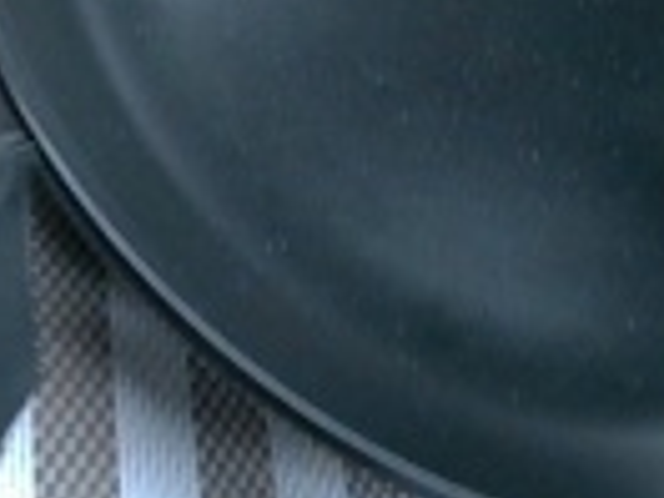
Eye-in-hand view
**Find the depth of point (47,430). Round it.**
The depth of point (47,430) is 15 centimeters.

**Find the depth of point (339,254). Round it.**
The depth of point (339,254) is 18 centimeters.

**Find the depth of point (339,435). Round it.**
The depth of point (339,435) is 14 centimeters.

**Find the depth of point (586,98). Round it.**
The depth of point (586,98) is 22 centimeters.

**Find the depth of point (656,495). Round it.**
The depth of point (656,495) is 16 centimeters.

